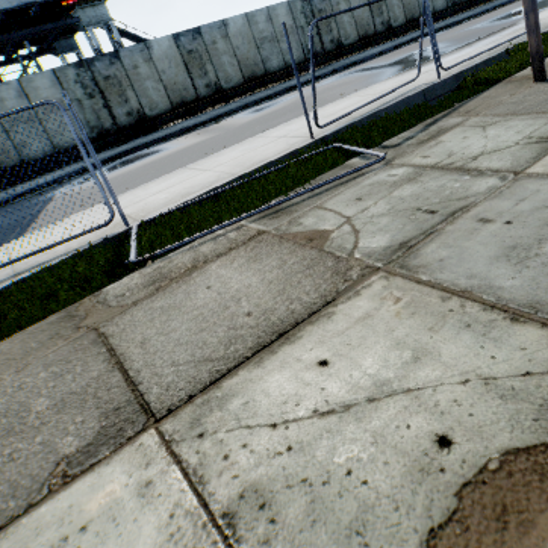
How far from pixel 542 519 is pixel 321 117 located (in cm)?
1026

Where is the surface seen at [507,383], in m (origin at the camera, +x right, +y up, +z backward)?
(1.22, -0.56, -2.46)

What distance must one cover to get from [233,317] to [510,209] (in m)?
2.57

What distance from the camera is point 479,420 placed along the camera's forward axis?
2.35 meters

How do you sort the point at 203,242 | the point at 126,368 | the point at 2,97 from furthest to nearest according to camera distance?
the point at 2,97 > the point at 203,242 > the point at 126,368

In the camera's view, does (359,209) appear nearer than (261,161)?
Yes

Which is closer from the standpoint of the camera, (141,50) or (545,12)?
(545,12)

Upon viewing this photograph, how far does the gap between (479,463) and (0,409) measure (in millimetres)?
3655

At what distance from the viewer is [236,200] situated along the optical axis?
709cm

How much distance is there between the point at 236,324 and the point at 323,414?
1396 millimetres

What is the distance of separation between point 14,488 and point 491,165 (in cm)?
496

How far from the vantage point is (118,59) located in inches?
767

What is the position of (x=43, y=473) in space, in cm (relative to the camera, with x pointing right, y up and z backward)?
(-139, -119, -330)

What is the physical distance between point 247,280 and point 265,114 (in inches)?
498

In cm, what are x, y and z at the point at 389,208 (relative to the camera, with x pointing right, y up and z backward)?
(124, 71, -497)

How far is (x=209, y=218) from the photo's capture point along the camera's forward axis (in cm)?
684

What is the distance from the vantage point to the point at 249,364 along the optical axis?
3.48 metres

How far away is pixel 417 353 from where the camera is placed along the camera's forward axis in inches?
115

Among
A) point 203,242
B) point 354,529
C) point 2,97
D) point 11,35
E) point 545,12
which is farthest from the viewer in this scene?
point 11,35

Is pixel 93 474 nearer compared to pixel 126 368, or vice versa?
pixel 93 474

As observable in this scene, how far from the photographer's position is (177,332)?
4259mm

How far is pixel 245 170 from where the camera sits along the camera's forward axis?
8.73 metres

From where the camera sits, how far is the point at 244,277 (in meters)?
4.73
